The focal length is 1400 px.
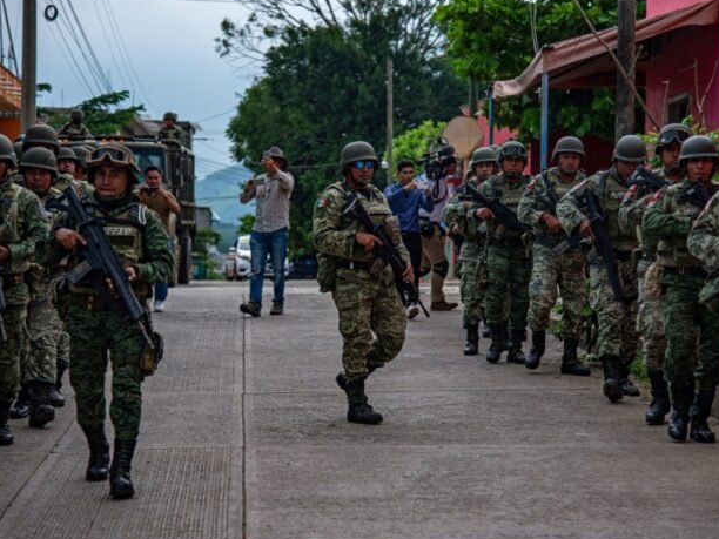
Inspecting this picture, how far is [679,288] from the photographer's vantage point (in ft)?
27.7

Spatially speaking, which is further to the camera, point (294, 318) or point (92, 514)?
point (294, 318)

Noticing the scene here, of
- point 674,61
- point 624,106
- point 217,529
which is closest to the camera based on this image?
point 217,529

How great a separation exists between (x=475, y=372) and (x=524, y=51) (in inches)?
551

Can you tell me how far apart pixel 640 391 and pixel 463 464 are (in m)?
3.27

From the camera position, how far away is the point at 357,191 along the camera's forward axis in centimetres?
924

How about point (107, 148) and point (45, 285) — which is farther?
point (45, 285)

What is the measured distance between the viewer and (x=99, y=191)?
289 inches

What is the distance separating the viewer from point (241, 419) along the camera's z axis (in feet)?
30.5

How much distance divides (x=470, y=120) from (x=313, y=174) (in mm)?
29328

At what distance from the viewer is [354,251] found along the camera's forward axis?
29.8ft

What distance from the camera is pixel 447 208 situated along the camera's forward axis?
12799 millimetres

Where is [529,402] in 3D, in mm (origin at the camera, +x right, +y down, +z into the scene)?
(1224, 957, 10078)

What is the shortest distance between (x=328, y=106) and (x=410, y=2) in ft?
16.2

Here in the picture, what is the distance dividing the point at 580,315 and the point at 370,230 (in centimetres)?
268

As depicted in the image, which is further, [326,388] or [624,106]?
[624,106]

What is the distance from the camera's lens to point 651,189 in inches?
366

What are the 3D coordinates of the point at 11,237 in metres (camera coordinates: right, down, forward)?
(-2.07, -0.19, 8.34)

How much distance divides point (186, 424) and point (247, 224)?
5510cm

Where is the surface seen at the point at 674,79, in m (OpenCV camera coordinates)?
(4.13, -2.49, 18.28)

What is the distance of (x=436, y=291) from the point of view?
56.0ft

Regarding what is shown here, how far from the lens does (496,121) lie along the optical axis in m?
25.3

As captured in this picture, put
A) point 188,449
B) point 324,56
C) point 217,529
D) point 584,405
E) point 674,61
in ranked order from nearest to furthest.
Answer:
1. point 217,529
2. point 188,449
3. point 584,405
4. point 674,61
5. point 324,56
